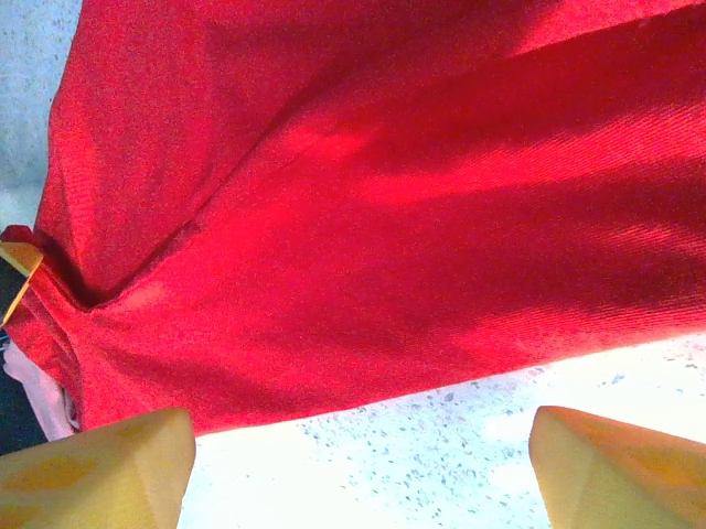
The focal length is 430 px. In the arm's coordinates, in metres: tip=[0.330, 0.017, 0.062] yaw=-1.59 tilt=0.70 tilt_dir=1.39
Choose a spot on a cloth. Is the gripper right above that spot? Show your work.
Cloth: at (317, 206)
Going straight down, the gripper lands at: (465, 341)
Gap right in the image ≈ -0.060 m
Gap up in the image ≈ 0.033 m
Image right, in the arm's axes = (cos(yaw), sin(yaw)) = (cos(-1.59), sin(-1.59)) = (-0.019, -1.000)
Image up, in the arm's axes = (-sin(yaw), cos(yaw)) = (1.000, -0.019)
Move = gap right · image right + gap up · image up = -0.060 · (-0.019, -1.000) + 0.033 · (1.000, -0.019) = (0.034, 0.059) m
New position = tip + move = (0.330, 0.017) + (0.034, 0.059) = (0.364, 0.076) m
Distance to move = √(0.034² + 0.059²) = 0.068 m
Lined up (within 0.02 m)? 0.068 ≥ 0.02, so no
